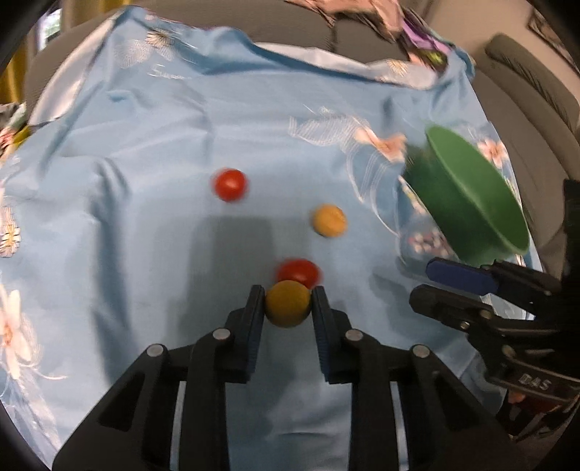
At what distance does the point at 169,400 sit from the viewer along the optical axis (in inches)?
1.98

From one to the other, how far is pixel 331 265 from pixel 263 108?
224 mm

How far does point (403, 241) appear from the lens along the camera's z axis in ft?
0.624

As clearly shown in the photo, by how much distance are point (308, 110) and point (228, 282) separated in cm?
26.7

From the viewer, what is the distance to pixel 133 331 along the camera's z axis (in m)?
0.109

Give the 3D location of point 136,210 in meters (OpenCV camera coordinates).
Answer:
(-0.130, -0.022, 0.153)

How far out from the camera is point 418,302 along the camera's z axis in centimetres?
11.0

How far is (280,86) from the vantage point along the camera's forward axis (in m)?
0.326

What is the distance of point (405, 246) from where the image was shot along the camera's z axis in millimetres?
187

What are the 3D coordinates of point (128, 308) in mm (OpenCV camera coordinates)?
(-110, 49, 115)

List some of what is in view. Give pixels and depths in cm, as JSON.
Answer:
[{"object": "red tomato", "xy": [298, 272], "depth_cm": 14.2}, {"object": "bowl", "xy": [471, 202], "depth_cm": 14.6}, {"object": "small yellow-orange fruit", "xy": [288, 303], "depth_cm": 10.4}, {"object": "blue floral cloth", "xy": [127, 236], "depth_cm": 14.0}]

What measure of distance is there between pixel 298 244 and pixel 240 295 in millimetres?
60

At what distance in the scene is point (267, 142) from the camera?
0.205m

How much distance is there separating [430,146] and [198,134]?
9.03 inches

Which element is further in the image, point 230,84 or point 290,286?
point 230,84

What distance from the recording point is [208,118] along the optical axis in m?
0.209

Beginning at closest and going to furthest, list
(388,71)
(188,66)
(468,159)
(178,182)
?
1. (178,182)
2. (468,159)
3. (188,66)
4. (388,71)

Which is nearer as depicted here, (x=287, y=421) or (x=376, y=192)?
(x=287, y=421)
